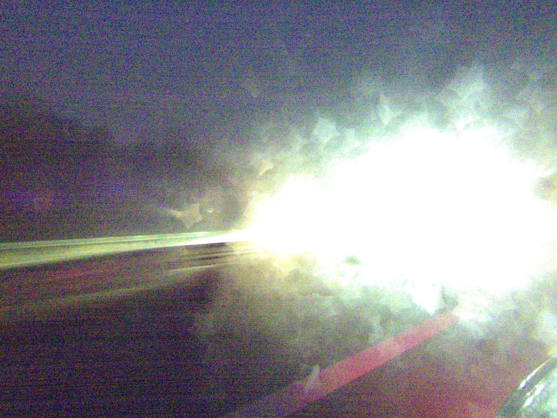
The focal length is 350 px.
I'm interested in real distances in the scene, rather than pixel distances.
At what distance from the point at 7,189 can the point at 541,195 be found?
96827 millimetres

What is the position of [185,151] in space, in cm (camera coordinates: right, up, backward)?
(-968, 570, -3538)

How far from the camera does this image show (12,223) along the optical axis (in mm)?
22224

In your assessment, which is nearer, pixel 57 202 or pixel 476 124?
pixel 476 124

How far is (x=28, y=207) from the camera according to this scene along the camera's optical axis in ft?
73.4

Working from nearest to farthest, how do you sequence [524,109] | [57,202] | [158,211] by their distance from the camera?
[524,109]
[57,202]
[158,211]

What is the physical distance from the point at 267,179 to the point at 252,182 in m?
5.72

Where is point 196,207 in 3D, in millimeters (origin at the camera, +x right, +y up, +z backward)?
(-9540, 139, -39653)

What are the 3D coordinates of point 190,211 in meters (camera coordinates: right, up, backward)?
(-9.76, -0.30, -37.81)

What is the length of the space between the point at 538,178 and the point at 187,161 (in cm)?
8171

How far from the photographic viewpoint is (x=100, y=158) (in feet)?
88.7

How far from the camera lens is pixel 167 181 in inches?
1296

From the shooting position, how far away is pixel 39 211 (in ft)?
76.6

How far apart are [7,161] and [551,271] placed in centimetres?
2725

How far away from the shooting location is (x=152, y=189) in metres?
32.7

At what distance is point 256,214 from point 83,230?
69.2 ft

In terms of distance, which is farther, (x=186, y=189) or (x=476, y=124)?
(x=186, y=189)

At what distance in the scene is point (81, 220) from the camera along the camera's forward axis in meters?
26.5

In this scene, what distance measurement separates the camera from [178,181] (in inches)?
1381

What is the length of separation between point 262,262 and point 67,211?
2051cm

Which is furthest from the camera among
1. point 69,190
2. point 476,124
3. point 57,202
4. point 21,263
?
point 69,190

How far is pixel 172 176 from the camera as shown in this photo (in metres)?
31.9

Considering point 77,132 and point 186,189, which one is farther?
point 186,189
